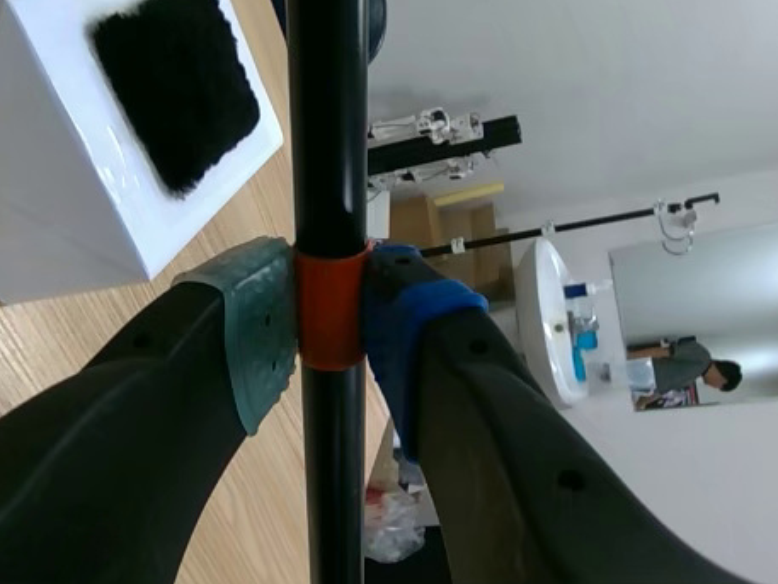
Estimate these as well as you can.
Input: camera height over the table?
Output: It's 252 millimeters up.
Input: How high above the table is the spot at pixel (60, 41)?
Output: It's 79 millimeters up.
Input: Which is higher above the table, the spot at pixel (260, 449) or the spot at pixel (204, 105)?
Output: The spot at pixel (204, 105) is higher.
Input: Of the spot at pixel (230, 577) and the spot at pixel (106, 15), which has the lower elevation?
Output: The spot at pixel (230, 577) is lower.
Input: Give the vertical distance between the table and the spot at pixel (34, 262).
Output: It's 31 millimeters up.
